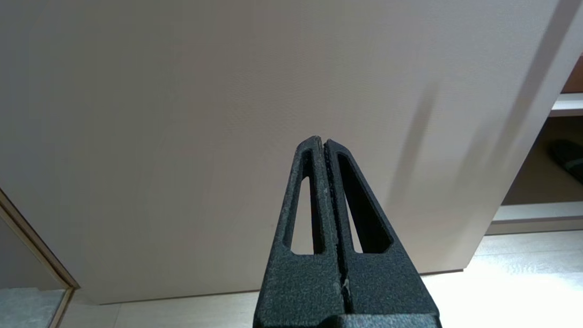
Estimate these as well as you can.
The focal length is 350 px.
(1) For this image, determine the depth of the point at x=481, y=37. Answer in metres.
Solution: 0.488
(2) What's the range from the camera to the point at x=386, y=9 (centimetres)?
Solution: 44.8
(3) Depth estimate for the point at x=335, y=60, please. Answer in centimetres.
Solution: 48.9
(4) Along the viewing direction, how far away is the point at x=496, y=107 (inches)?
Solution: 22.5
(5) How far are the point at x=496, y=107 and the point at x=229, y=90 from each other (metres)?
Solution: 0.434
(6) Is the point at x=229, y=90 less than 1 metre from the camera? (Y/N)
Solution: Y
